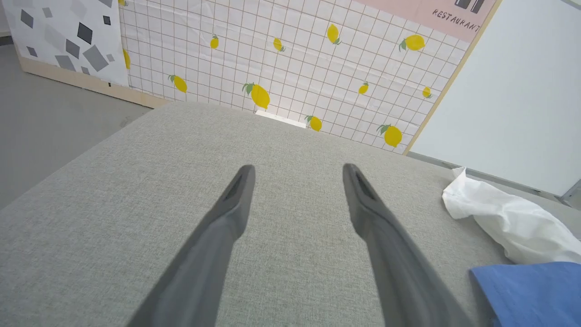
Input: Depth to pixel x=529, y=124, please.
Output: 1054 mm.
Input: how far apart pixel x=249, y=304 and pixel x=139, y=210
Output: 137 mm.
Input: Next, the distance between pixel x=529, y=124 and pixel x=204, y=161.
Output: 1523 mm.
